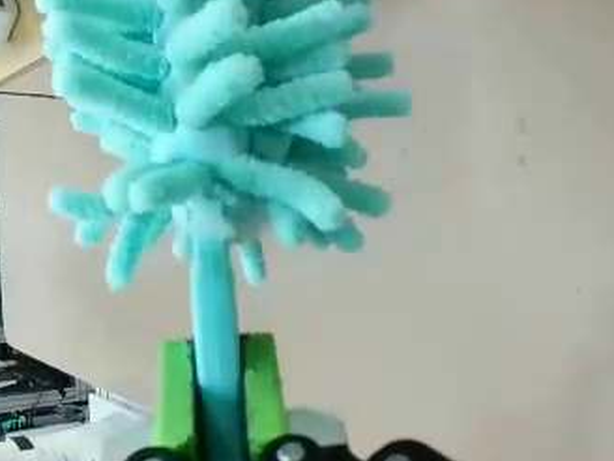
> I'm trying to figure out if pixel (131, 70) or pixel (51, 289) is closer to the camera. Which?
pixel (131, 70)
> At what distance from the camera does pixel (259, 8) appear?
roughly 4.5 inches
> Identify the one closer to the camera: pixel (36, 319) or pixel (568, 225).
pixel (568, 225)
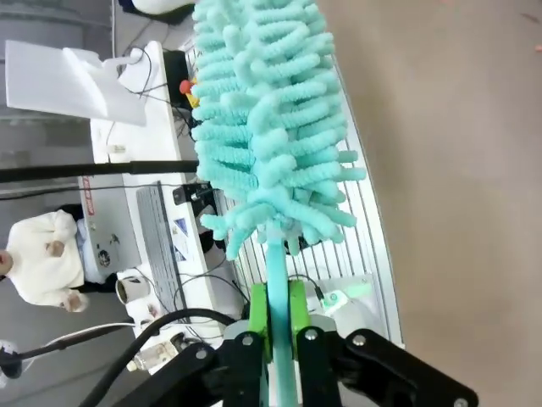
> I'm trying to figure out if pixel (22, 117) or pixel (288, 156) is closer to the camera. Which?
pixel (288, 156)
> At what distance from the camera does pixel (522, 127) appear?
roughly 12.4 inches
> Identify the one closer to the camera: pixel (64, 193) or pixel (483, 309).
pixel (483, 309)
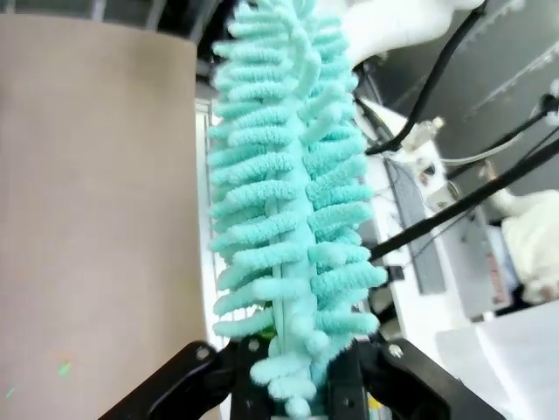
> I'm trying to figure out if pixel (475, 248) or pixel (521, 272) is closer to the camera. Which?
pixel (475, 248)
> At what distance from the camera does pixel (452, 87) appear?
roughly 89.5 inches
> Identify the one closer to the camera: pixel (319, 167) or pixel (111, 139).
pixel (319, 167)
